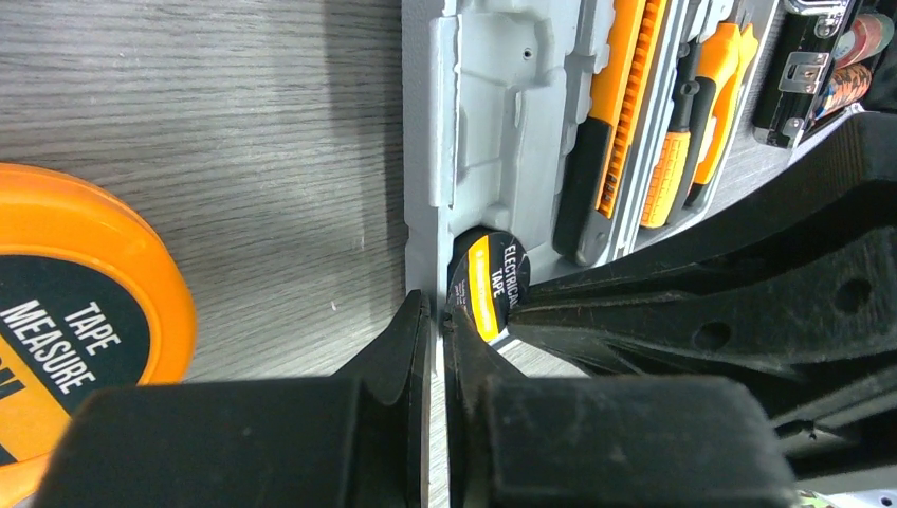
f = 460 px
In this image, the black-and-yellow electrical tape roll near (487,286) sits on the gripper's right.
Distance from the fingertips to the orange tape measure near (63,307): 96 mm.
